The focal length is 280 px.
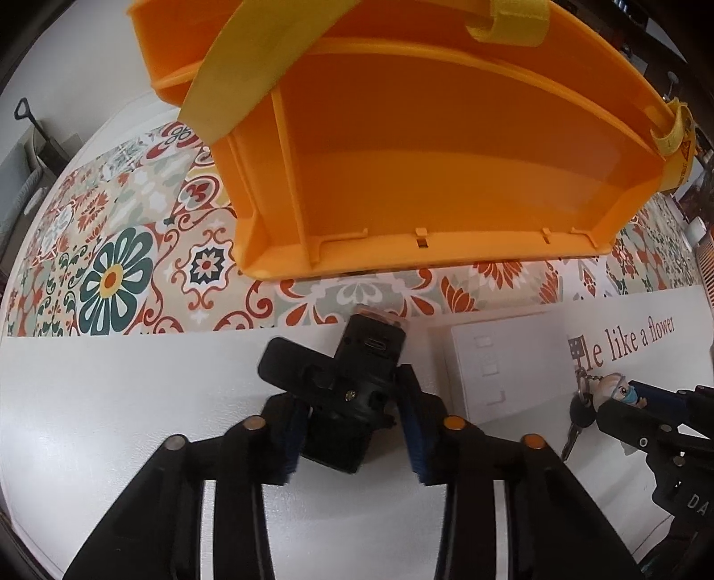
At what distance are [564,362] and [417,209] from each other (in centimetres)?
11.6

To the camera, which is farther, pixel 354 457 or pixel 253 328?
pixel 253 328

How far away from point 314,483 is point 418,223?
0.138 m

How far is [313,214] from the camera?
11.9 cm

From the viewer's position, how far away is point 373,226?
133mm

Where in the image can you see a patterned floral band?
[116, 268]

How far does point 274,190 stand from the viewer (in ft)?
0.331

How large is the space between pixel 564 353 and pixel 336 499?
14.1cm

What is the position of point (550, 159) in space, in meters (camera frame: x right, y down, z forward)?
(0.093, -0.068, 0.091)

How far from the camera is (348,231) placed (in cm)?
13.4

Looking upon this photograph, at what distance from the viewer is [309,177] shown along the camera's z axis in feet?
0.320

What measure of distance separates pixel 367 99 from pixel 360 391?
0.093 metres

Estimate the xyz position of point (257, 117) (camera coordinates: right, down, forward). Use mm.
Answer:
(-29, -57, 66)

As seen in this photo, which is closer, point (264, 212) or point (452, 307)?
point (264, 212)

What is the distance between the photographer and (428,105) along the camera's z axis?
70mm

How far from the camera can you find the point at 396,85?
0.062 metres

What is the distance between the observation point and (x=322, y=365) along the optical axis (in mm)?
85

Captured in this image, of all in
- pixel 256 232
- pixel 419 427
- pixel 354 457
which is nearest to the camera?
pixel 419 427
